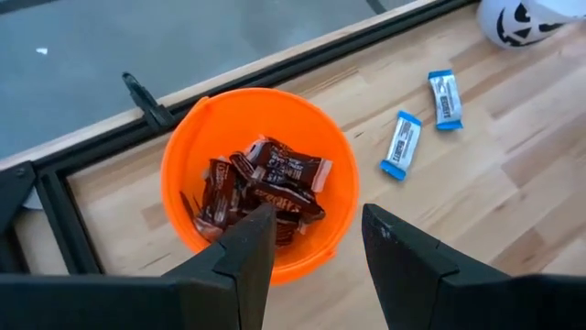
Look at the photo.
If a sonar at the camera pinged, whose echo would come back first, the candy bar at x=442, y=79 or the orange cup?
the orange cup
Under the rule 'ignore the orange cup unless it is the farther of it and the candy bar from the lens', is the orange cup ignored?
yes
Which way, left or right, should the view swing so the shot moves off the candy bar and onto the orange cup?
left
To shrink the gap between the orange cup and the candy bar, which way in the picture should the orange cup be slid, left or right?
right
